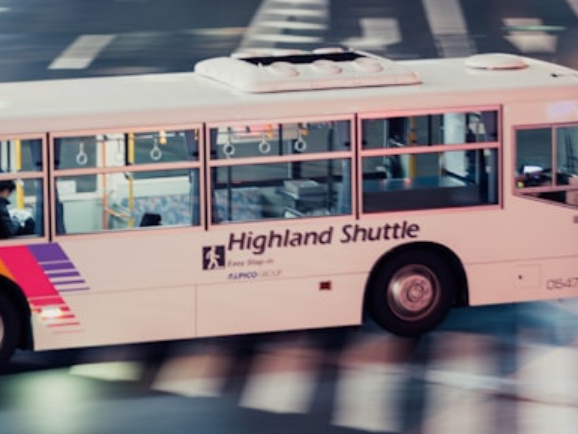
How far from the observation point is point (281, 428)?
16410mm

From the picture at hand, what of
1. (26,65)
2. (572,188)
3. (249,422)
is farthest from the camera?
(26,65)

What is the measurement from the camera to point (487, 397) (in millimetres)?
17419

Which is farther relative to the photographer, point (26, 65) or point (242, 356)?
point (26, 65)

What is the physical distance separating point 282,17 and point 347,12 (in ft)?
4.44

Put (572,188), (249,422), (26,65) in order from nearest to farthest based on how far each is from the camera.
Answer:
(249,422)
(572,188)
(26,65)

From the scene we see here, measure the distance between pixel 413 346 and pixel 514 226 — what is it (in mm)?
1513

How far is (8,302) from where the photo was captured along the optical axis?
1796 centimetres

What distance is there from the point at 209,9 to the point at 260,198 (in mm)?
23296

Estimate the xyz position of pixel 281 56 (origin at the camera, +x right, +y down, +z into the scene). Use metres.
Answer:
(-0.07, -1.53, 19.52)

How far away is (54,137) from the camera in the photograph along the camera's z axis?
17.7m

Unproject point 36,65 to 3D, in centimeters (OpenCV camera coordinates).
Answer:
(-441, -265, 3555)

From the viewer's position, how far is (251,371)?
18.3 m

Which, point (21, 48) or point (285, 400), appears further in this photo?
point (21, 48)

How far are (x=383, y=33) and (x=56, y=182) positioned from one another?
68.8ft

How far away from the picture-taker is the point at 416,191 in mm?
19121

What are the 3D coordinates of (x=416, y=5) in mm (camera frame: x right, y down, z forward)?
(2573, -4275, 41372)

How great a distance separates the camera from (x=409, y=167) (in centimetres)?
1908

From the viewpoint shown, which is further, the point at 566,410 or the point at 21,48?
the point at 21,48

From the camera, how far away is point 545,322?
20124mm

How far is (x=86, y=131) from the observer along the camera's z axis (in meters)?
17.8

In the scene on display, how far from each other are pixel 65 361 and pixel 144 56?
18.1 m

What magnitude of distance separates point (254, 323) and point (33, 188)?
2390mm
